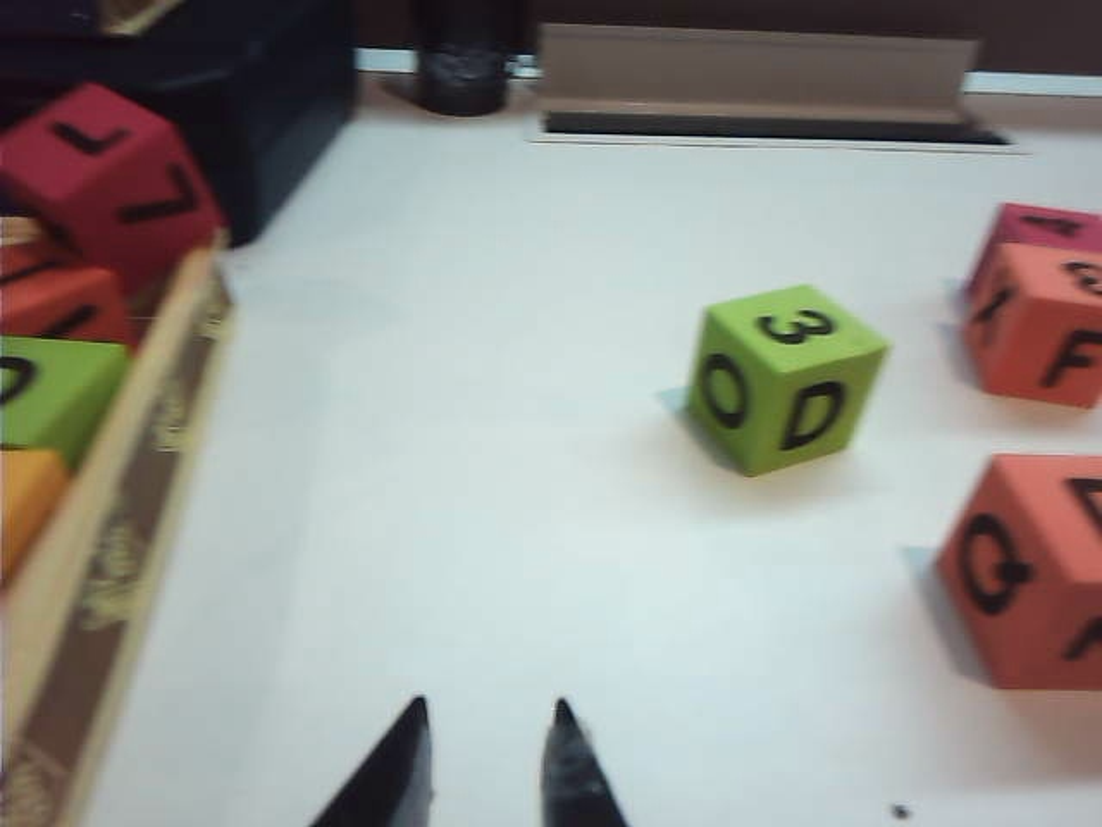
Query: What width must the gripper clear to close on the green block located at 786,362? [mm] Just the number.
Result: 68
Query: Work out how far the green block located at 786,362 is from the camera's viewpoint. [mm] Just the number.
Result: 274
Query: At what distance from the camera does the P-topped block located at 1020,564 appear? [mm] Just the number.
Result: 227
